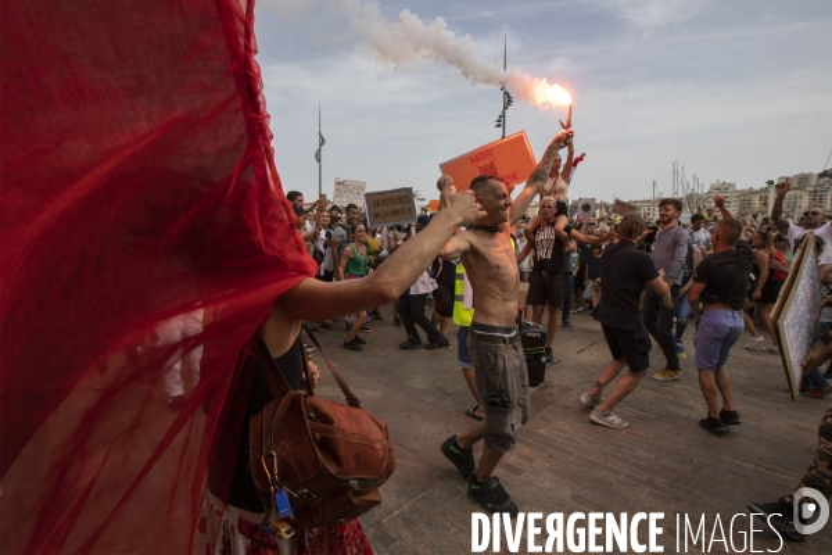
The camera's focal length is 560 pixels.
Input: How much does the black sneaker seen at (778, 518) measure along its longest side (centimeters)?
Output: 32 centimetres
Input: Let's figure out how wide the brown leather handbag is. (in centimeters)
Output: 34 centimetres
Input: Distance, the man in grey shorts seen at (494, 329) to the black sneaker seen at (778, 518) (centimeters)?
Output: 164 centimetres
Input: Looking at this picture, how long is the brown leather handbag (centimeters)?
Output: 49 centimetres
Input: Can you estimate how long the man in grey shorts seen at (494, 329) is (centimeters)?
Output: 167 centimetres
